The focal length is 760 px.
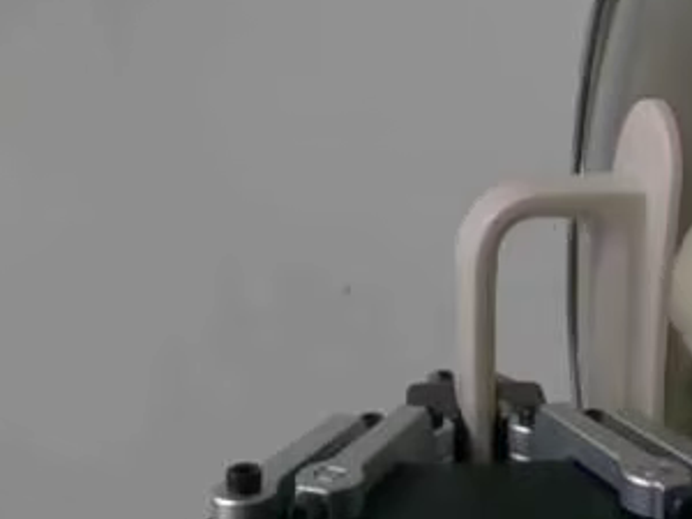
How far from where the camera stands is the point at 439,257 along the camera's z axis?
506mm

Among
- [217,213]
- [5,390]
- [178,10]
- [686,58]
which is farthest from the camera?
[5,390]

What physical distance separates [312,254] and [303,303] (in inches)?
1.35

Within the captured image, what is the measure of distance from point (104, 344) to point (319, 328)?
0.14 metres

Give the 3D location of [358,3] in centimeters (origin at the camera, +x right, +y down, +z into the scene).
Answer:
(0.8, -15.7, 46.1)

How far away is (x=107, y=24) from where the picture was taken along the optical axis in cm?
46.4

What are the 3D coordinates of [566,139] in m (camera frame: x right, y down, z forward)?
(0.143, -0.077, 0.477)

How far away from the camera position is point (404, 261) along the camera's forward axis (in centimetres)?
50.7

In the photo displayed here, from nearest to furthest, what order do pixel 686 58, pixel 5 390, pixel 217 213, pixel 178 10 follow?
pixel 686 58
pixel 178 10
pixel 217 213
pixel 5 390

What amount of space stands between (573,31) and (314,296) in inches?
9.41

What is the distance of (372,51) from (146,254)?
0.641 ft

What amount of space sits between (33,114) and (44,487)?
0.846 feet

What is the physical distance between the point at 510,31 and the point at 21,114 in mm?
305

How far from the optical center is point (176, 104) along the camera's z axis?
0.48 metres

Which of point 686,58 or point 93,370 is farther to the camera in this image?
point 93,370

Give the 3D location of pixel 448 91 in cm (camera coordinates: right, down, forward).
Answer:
(6.6, -10.7, 47.5)

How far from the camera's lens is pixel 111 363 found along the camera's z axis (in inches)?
20.87

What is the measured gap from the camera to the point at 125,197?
19.57 inches

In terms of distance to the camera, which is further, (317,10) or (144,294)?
(144,294)

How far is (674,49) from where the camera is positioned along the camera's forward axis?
25.7 centimetres

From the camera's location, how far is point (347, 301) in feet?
1.69

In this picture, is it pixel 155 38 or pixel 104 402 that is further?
pixel 104 402

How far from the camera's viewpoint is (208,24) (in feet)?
1.52
